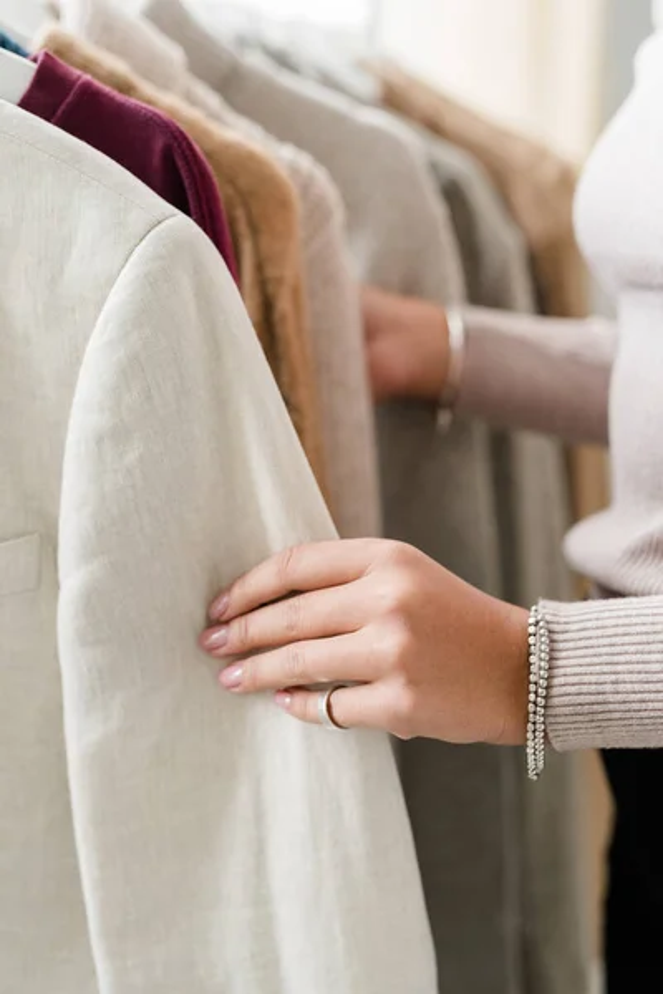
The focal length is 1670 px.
Question: how long the rhinestone bracelet at column 537, row 691 in real life
A) 11 centimeters
B) 7 centimeters
Answer: B

Question: Where along the depth axis is the rhinestone bracelet at column 537, row 691, counting from the camera?
A) 44 centimeters
B) 68 centimeters
C) 104 centimeters
Answer: B

